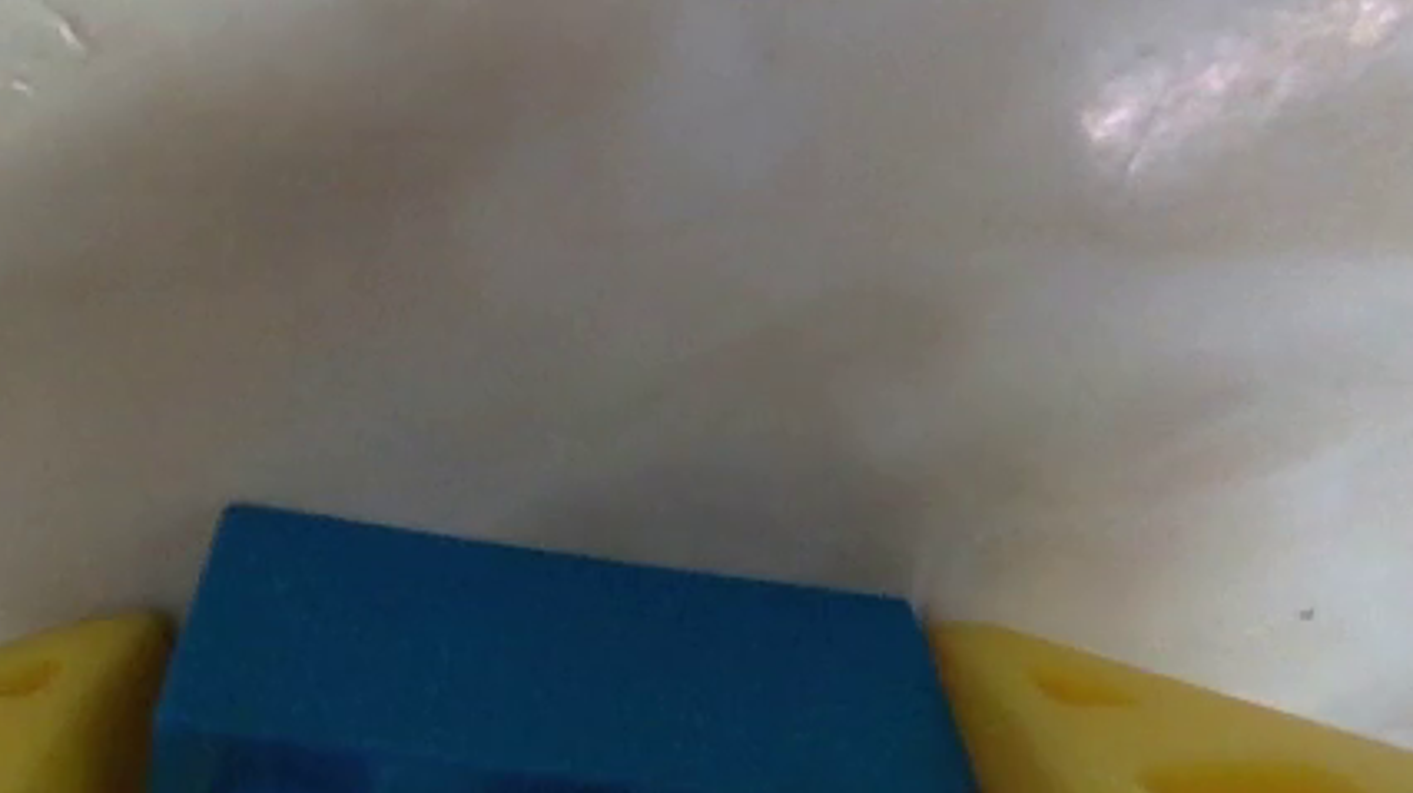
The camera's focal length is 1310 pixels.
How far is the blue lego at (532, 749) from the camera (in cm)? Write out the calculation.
Physical size ≈ 4.7 cm
Endpoints: (154, 749), (960, 749)
Apparent size = 960 - 154 = 806 px
Distance = focal length * physical size / apparent size = 1310 * 4.7 / 806 = 7.6 cm
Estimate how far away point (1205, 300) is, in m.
0.080
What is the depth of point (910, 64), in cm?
7.4
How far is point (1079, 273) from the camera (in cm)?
8.0
